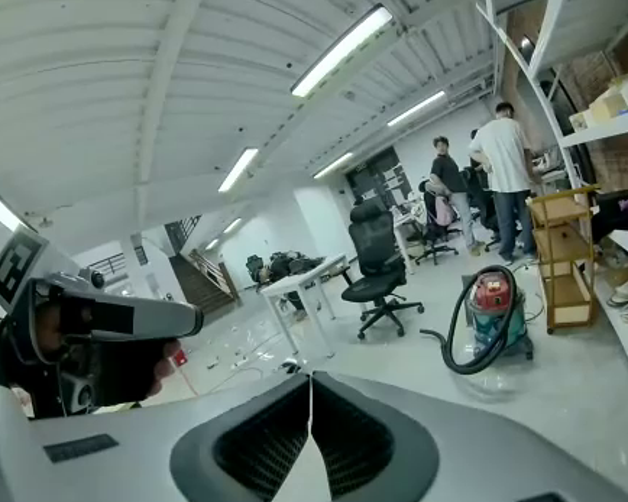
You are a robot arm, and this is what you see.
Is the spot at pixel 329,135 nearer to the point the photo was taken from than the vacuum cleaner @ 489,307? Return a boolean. False
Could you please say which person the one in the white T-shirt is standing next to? The person in the white T-shirt is standing next to a person in a dark top.
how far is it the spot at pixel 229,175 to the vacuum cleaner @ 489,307 ~3.57 m
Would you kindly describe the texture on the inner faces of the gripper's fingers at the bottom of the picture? The inner faces are dark with a fine, grid-like texture.
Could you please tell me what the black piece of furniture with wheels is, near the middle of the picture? An office chair.
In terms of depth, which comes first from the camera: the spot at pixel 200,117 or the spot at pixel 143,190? The spot at pixel 200,117
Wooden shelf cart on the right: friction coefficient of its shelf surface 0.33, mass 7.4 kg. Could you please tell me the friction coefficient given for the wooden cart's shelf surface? The friction coefficient given for the cart's shelf surface is 0.33.
